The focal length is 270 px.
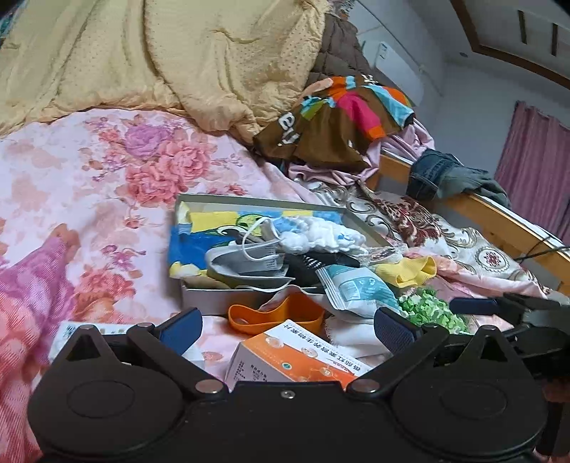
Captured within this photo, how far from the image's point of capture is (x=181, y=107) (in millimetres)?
636

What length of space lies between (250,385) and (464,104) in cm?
340.1

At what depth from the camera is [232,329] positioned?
0.253 meters

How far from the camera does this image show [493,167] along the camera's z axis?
7.032ft

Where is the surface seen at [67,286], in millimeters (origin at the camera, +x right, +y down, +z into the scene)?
(-217, 39, 193)

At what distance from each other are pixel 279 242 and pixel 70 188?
35.9 centimetres

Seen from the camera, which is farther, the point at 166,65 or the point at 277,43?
the point at 277,43

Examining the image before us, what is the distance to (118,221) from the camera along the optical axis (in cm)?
33.7

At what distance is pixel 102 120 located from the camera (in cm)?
47.0

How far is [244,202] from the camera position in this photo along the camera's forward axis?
0.483m

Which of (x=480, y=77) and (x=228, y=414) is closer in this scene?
(x=228, y=414)

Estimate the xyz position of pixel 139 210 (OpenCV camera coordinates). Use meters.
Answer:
(-0.253, -0.061, 0.402)

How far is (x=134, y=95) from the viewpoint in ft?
1.756

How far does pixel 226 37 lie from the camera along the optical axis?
78.3cm

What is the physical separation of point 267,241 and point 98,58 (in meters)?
0.754

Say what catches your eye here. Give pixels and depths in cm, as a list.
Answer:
- orange-and-white medicine box (292, 356): 18.5 cm

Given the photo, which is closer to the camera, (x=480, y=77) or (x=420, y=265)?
(x=420, y=265)

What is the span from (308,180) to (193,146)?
319mm
